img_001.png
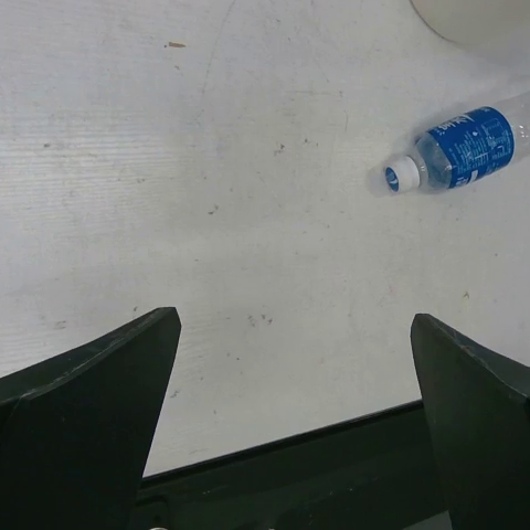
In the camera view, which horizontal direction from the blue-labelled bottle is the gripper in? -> left
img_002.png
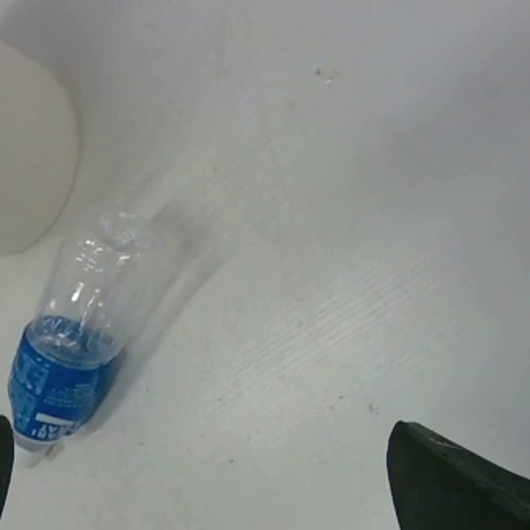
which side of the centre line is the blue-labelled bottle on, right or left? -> left
